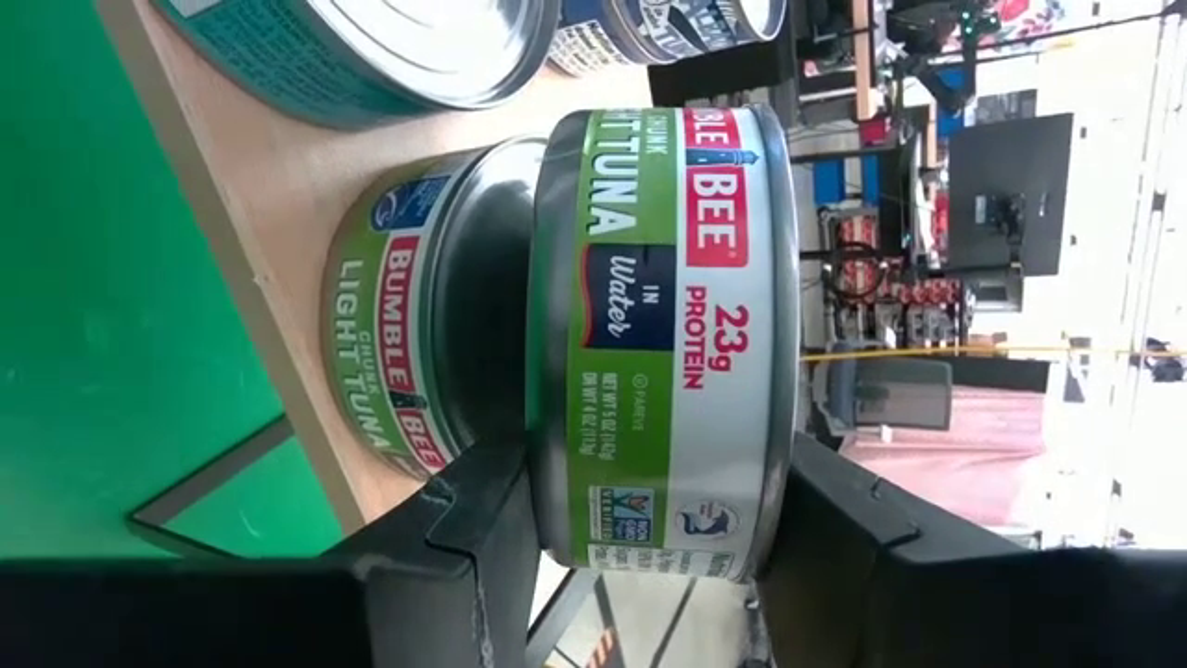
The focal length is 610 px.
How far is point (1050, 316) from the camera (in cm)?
364.5
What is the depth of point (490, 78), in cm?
12.0
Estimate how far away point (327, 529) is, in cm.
29.0
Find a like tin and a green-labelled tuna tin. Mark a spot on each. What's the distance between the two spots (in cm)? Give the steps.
Like tin: at (418, 353), depth ≈ 10.9 cm
Green-labelled tuna tin: at (661, 334), depth ≈ 7.5 cm
Gap across the image ≈ 4.0 cm
Depth gap = 10.9 − 7.5 = 3.4 cm
Straight-line distance = √(gap across the image² + depth gap²) = √(4.0² + 3.4²) = 5.2 cm
